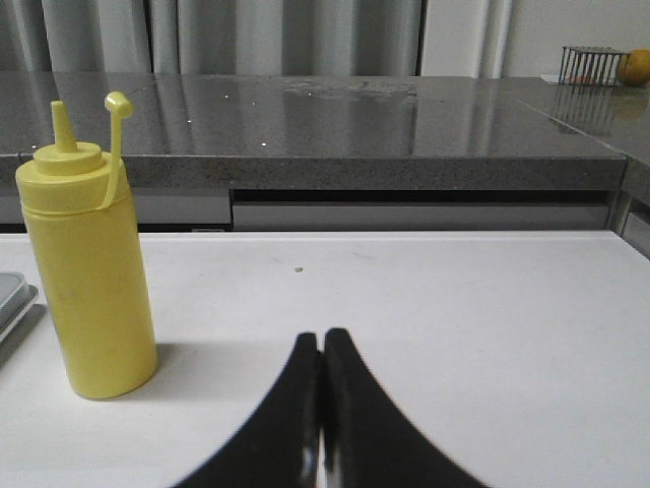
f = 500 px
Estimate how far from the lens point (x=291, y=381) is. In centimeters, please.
Depth: 8.9 centimeters.
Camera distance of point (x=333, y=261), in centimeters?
The camera is 54.1 centimeters from point (x=333, y=261).
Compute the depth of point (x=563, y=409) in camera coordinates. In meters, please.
Roughly 0.353 meters.
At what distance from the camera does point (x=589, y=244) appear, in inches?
It's about 23.0 inches away.
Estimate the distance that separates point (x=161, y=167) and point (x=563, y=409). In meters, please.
About 0.452 meters, straight-line.
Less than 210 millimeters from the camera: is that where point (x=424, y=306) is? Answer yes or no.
No
